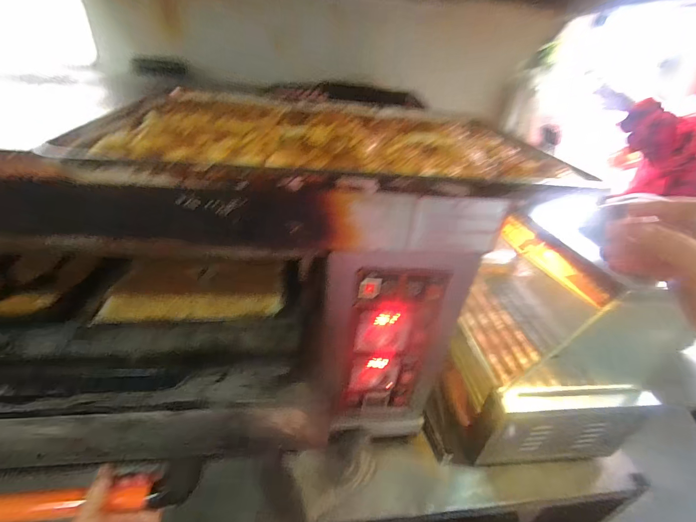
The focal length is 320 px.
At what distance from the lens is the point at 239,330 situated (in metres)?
0.684

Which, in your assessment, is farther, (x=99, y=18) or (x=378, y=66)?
(x=378, y=66)

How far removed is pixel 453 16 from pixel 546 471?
145.7 cm

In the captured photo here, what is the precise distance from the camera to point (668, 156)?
36.69 inches

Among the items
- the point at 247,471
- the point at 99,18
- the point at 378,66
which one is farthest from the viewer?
the point at 378,66

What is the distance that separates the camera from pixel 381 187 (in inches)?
13.04

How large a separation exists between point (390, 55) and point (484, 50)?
13.92 inches

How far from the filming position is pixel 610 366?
2.294ft

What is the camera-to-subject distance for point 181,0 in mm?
1039

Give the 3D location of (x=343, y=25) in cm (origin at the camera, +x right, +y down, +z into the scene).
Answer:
(-1.8, -90.3, 123.4)

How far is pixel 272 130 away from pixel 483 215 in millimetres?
321

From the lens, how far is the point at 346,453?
650 millimetres

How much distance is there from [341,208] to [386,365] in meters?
0.340

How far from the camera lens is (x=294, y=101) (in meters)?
0.643

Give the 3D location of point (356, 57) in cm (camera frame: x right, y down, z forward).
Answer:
(3.6, -83.0, 131.2)

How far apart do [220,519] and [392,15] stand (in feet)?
5.239

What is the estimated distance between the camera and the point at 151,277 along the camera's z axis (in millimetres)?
751

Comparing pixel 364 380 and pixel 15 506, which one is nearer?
pixel 364 380

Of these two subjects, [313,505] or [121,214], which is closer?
[313,505]

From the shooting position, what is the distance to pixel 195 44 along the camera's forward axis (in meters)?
1.141

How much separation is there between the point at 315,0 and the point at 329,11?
60 millimetres

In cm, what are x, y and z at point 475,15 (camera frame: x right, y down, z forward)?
(45.9, -88.4, 115.9)

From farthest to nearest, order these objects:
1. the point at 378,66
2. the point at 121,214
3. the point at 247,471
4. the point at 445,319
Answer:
the point at 378,66, the point at 121,214, the point at 247,471, the point at 445,319
